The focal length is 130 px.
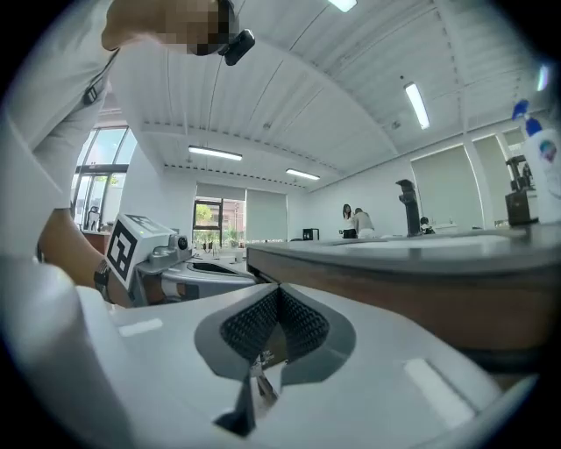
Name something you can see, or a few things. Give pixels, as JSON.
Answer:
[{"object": "dispenser", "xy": [546, 174]}, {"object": "bottle", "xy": [543, 153]}]

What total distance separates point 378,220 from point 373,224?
0.168 m

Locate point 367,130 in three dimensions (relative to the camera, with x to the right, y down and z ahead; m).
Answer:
(1.847, -1.910, 2.203)

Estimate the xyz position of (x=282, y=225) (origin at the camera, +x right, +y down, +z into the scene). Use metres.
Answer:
(0.081, 0.231, 5.384)

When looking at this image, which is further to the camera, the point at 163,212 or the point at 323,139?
the point at 163,212

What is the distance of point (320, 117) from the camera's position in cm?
204.3

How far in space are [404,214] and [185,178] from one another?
6.479m

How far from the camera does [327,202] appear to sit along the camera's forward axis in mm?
4940

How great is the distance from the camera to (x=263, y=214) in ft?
16.553

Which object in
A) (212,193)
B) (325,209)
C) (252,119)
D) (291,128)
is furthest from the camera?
(325,209)

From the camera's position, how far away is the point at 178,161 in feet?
10.469

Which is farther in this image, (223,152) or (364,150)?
(364,150)

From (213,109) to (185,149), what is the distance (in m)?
1.598

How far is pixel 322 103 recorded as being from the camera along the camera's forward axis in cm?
174.7

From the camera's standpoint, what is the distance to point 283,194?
5.481 metres

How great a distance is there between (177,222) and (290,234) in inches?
160.66

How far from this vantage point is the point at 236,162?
3645 millimetres

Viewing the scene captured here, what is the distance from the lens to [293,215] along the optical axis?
17.900 ft
